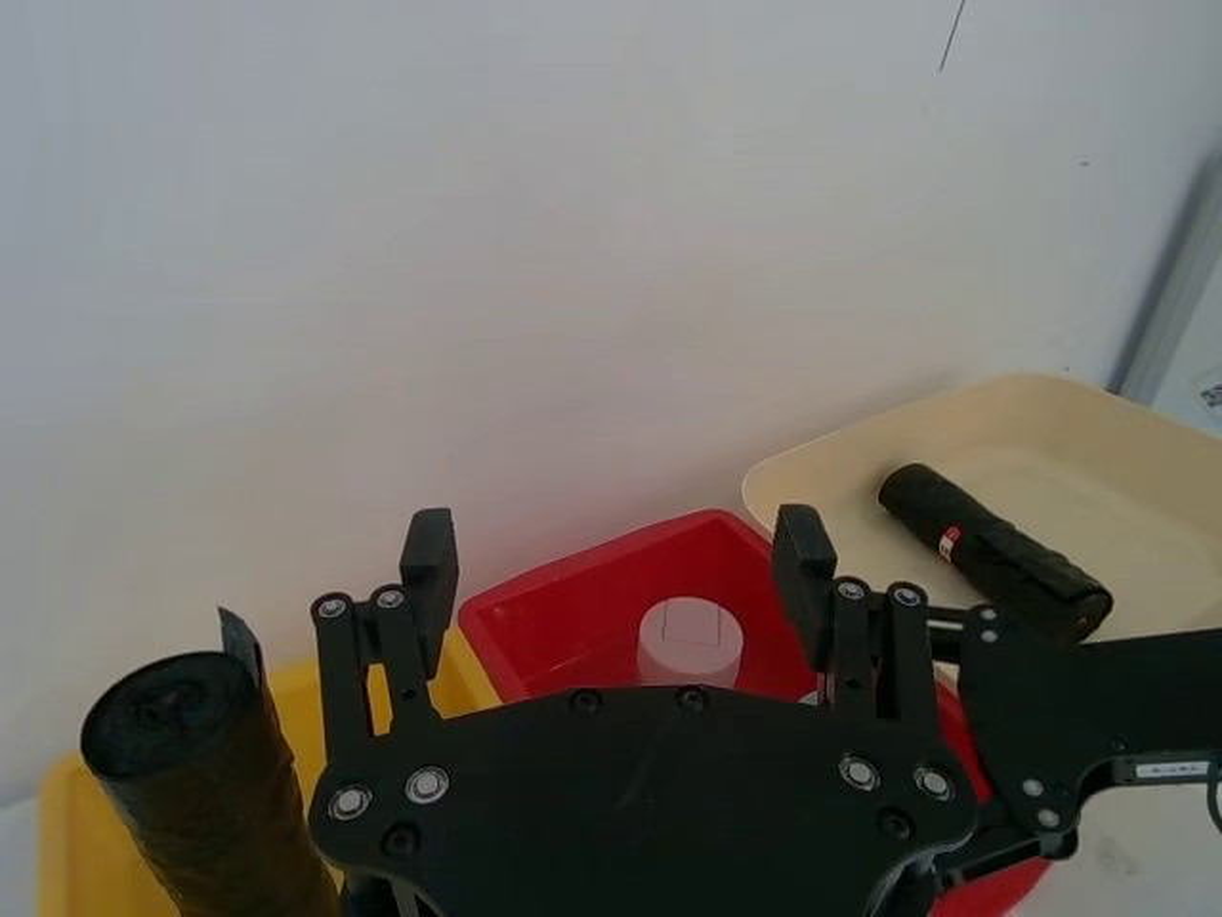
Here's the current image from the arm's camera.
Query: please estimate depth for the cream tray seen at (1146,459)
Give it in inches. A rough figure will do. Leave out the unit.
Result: 24
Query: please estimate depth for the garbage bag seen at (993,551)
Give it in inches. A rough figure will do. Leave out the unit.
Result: 20
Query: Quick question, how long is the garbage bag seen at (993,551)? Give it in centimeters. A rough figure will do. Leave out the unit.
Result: 17
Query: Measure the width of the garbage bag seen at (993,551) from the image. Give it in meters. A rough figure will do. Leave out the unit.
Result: 0.05
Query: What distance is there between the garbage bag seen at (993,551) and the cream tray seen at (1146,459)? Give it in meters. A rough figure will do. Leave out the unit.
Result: 0.22
